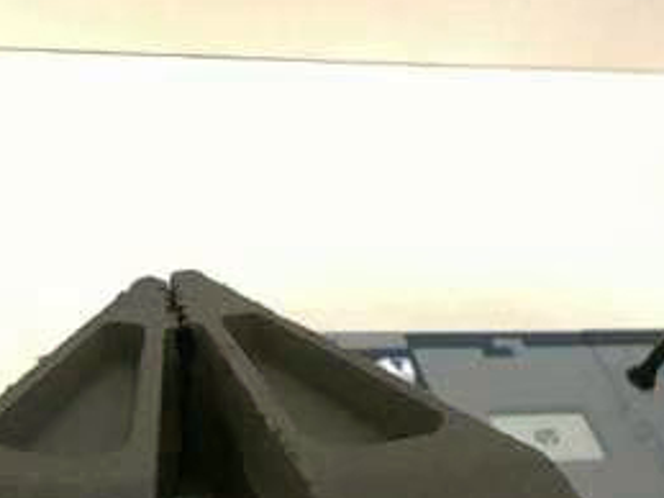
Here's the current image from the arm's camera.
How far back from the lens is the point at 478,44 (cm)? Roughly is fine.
92
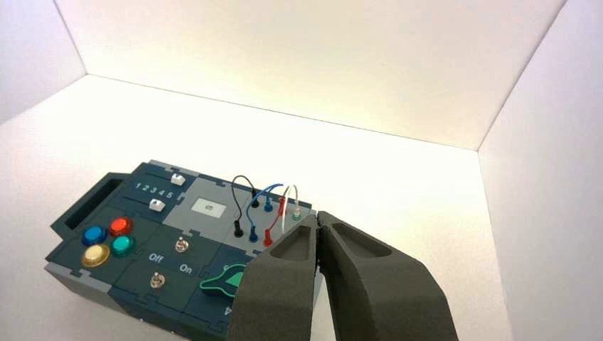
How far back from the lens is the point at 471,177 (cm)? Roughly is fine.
67
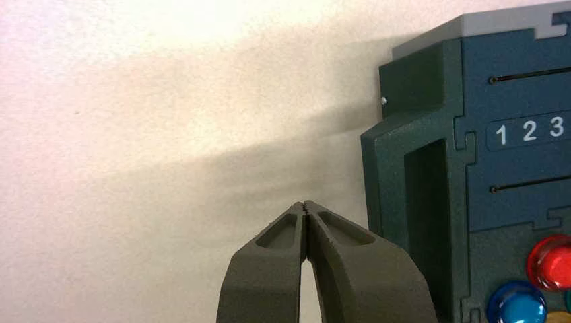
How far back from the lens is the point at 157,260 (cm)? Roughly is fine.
23
